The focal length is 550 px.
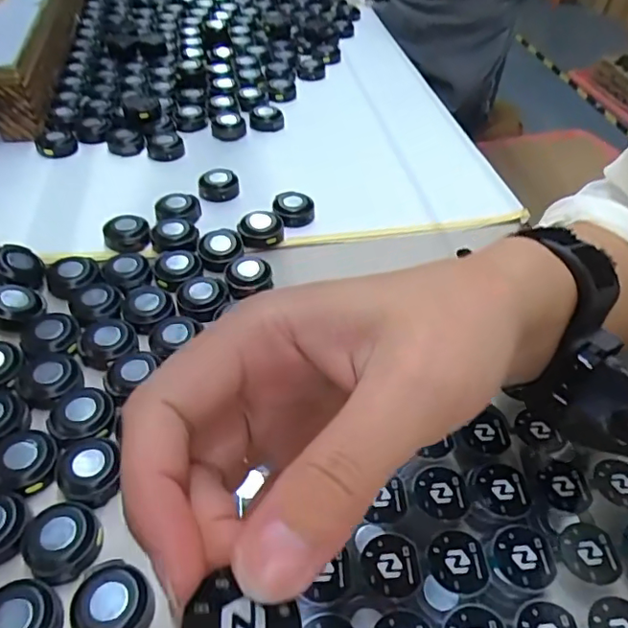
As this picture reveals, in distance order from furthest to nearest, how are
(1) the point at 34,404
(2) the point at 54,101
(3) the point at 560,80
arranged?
(3) the point at 560,80 > (2) the point at 54,101 > (1) the point at 34,404

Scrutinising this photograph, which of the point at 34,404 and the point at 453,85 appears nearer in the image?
the point at 34,404

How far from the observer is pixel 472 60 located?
38.25 inches

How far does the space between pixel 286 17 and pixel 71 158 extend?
1.082ft

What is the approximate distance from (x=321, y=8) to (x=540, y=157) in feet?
1.87

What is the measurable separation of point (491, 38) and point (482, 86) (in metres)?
0.08

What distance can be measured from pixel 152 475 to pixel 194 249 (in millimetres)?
254

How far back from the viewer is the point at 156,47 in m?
0.56

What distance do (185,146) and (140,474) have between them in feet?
1.22

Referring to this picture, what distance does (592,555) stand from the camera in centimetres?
22.1

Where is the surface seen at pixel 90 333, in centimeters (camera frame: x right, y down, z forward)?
(-12.3, 1.1, 30.1)

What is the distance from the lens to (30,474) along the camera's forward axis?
0.794ft

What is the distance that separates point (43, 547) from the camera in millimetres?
221

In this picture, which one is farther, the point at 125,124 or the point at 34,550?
the point at 125,124

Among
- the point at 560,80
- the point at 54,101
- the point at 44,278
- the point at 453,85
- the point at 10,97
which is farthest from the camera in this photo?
the point at 560,80

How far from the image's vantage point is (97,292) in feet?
1.04

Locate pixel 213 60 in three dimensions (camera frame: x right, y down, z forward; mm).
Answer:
(-101, -255, 555)

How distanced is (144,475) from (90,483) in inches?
5.58

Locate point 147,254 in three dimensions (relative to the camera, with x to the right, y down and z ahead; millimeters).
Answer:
(-109, -39, 361)

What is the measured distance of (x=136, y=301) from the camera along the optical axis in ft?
1.04

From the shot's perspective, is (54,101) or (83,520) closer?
(83,520)

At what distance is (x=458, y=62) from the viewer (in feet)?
3.19

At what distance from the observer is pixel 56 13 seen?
55.6 centimetres
